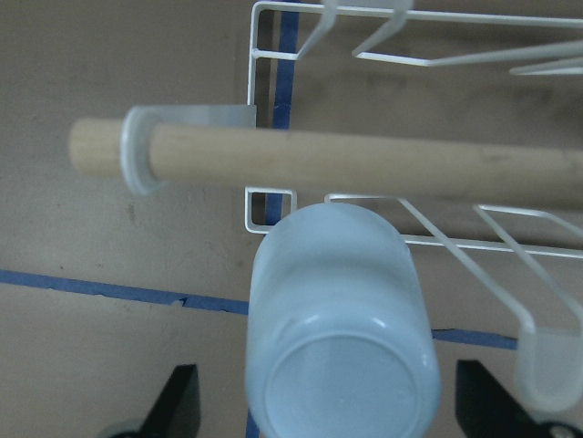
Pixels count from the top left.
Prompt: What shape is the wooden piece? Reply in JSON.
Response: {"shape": "cylinder"}

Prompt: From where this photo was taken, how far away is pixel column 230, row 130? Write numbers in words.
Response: Ninety-two millimetres

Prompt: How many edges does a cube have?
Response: A cube has 12 edges.

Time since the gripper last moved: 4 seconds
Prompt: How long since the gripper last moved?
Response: The gripper last moved 4 seconds ago.

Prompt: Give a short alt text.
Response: A pale cup hangs upside down near a white wire rack with a wooden rod across it.

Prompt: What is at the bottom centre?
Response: A pale, upside-down cup

